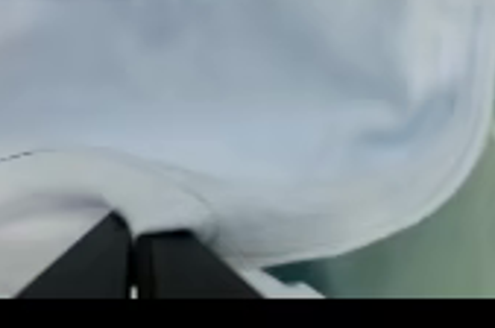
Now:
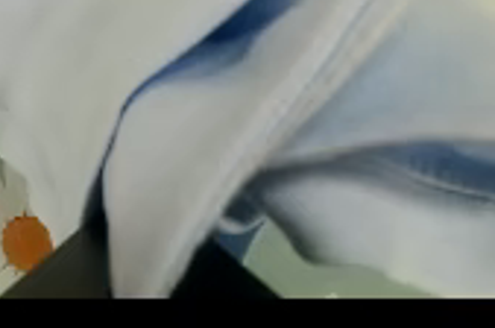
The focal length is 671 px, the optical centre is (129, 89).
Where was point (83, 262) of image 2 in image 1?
on the gripper
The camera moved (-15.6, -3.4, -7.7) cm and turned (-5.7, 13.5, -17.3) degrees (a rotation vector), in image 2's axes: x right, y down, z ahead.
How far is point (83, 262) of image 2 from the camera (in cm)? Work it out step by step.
Match in image 1: it moves with the camera, so can't triangulate
Depth ≈ 14.8 cm
